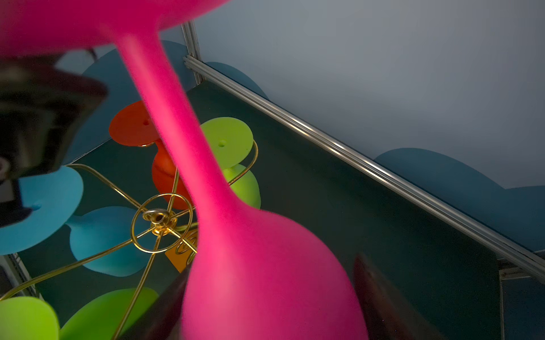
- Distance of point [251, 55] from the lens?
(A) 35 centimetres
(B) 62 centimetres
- (B)
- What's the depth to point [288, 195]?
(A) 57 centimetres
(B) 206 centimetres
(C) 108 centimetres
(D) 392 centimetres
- (A)
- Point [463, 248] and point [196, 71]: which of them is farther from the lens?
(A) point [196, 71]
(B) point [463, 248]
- (A)
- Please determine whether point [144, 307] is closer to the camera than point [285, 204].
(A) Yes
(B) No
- (A)
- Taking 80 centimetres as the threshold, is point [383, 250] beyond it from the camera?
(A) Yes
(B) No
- (B)
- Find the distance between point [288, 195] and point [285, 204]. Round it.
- 3 centimetres
